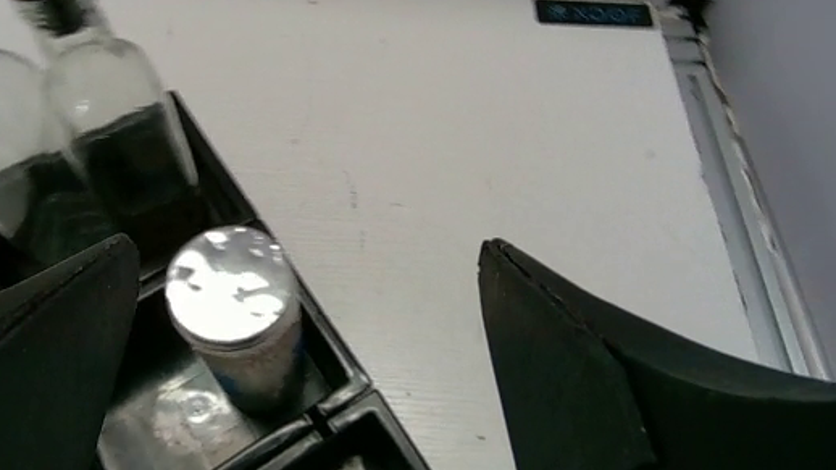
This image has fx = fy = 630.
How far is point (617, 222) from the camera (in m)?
0.47
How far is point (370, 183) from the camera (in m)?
0.49
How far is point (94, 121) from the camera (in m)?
0.28
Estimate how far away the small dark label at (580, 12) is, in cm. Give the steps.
Physical span ≈ 10.9 cm
Edge pixels: (536, 11), (652, 16)
Span in the image = √((652 − 536)² + (16 − 11)²) = 116 px
Depth = focal length × physical span / span in the image = 630 × 10.9 / 116 = 59.2 cm
